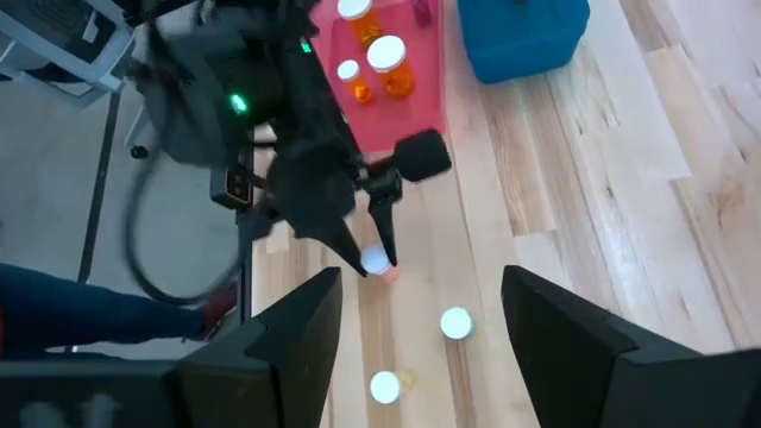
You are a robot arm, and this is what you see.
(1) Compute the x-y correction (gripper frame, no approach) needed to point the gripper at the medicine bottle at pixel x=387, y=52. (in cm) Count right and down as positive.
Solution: [-0.5, -7.8]
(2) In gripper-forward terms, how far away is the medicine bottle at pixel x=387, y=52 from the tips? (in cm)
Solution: 39.0
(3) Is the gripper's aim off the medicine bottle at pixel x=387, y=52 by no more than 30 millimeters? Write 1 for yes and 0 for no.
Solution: 0
